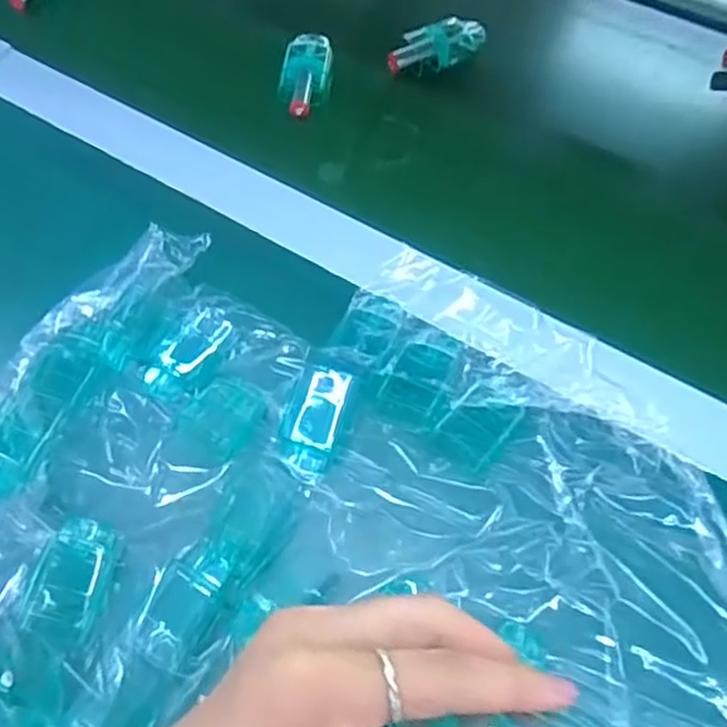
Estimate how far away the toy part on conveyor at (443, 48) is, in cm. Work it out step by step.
Endpoints: (387, 65), (485, 29)
True span ≈ 7.7 cm
Apparent span = sqrt((485 - 387)^2 + (65 - 29)^2) = 104 px
Focal length ≈ 710 px
Distance = focal length * true span / apparent span = 710 * 7.7 / 104 = 52.6 cm
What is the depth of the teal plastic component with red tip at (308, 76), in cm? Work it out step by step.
Endpoints: (314, 33), (297, 118)
True span ≈ 6.4 cm
Apparent span = sqrt((314 - 297)^2 + (118 - 33)^2) = 87 px
Distance = focal length * true span / apparent span = 710 * 6.4 / 87 = 52.2 cm
